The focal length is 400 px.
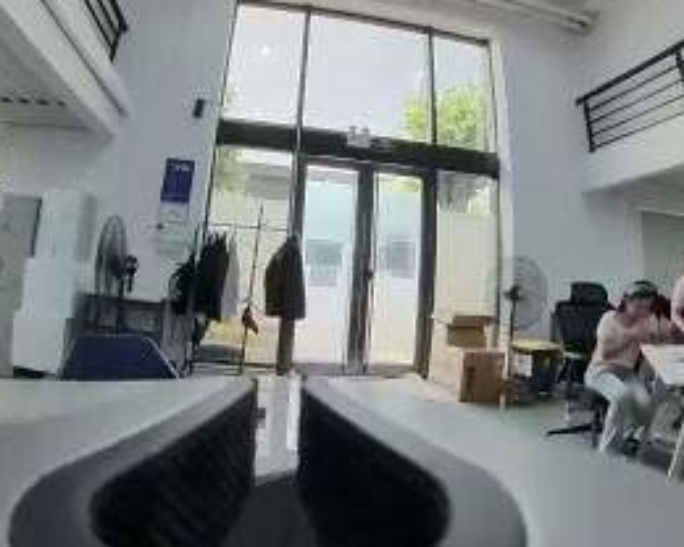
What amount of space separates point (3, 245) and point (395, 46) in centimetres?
514.0

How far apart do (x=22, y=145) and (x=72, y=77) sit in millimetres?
1722

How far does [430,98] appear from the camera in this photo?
4.792m

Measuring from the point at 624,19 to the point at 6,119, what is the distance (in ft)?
25.365

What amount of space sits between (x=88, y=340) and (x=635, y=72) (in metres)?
5.932

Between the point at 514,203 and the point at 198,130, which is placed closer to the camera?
the point at 198,130

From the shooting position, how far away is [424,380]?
455.4 cm

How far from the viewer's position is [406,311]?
4.721m

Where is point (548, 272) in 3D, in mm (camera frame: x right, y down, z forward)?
(2592, 49, 4870)

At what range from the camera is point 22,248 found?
3.028m

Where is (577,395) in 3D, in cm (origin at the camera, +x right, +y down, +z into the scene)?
(166.2, 90.5, 270.5)

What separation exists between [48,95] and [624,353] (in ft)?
18.052

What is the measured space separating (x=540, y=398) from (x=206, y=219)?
154.60 inches

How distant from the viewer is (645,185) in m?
5.284

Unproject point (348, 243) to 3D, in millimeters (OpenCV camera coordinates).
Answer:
(78, -338, 4539)

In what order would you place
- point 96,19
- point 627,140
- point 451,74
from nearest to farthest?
1. point 96,19
2. point 627,140
3. point 451,74

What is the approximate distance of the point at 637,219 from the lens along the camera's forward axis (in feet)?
17.472

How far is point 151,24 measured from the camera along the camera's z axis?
3.667 m

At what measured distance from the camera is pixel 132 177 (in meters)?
3.666

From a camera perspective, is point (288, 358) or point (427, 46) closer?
point (288, 358)

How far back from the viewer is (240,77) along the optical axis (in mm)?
4148

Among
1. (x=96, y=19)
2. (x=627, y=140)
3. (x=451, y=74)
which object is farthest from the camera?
(x=451, y=74)

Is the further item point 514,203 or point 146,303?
point 514,203
